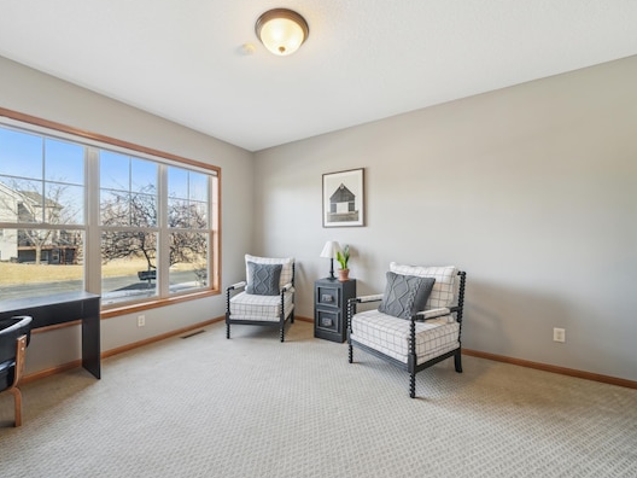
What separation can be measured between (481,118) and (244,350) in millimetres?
3431

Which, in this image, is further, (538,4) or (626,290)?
(626,290)

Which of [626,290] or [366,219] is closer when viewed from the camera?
[626,290]

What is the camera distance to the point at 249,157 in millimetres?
4663

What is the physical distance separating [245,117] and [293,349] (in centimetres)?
274

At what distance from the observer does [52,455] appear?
59.9 inches

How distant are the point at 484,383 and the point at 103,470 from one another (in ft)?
8.93

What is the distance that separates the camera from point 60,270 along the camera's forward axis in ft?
8.54

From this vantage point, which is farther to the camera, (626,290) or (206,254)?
(206,254)

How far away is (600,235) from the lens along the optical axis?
2577 millimetres

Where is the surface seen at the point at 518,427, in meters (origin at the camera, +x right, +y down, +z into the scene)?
(1.26, 1.20, 1.93)

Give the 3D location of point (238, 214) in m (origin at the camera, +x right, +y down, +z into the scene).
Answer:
(-1.28, -0.39, 4.45)

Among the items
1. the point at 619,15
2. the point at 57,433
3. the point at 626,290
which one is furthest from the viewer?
the point at 626,290

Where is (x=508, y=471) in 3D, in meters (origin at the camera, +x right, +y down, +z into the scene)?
(0.98, 1.22, 1.58)

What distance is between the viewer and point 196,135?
3.78 meters

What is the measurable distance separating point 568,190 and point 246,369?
3.29 m

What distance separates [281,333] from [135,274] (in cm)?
183

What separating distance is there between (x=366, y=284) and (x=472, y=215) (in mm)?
1425

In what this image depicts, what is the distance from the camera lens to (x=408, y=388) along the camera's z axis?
2.39m

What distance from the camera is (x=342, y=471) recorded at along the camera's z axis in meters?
1.52

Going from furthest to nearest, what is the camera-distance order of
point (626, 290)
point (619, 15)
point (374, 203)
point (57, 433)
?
point (374, 203) > point (626, 290) > point (619, 15) > point (57, 433)

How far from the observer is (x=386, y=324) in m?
2.58

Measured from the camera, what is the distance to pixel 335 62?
239 cm
